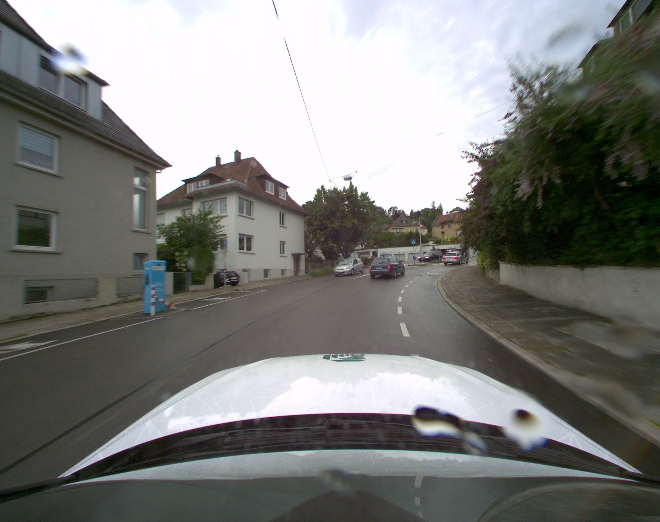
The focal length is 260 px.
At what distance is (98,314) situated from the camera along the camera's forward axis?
371 inches

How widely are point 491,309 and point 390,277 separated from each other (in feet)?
36.2

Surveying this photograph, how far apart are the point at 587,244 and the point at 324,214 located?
27.6 meters

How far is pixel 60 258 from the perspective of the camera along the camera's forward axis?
10.5m

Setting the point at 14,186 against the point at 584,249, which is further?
the point at 14,186

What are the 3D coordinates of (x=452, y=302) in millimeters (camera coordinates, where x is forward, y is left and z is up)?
(7823, -3802, -1245)

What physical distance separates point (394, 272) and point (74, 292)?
51.7 ft

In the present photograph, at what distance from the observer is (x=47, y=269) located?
10188 mm

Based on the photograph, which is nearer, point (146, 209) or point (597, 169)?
point (597, 169)

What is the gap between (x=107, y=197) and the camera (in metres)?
12.3

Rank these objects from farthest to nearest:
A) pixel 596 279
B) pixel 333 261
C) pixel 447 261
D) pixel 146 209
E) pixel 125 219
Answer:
pixel 333 261 → pixel 447 261 → pixel 146 209 → pixel 125 219 → pixel 596 279

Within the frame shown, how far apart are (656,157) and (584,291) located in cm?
331

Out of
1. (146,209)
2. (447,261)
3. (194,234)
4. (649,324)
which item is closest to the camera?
(649,324)

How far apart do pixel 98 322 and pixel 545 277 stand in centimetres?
1323

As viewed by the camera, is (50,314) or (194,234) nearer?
(50,314)

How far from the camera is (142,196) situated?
1454 cm

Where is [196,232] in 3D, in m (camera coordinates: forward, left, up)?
(16.34, 8.23, 1.78)

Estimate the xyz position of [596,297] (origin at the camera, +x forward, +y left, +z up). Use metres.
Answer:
(5.24, -5.65, -0.76)

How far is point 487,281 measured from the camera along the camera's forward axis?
1123cm

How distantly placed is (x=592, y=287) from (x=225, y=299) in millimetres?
12196

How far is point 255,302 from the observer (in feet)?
32.1

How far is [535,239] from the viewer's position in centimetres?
674

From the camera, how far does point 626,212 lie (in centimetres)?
384
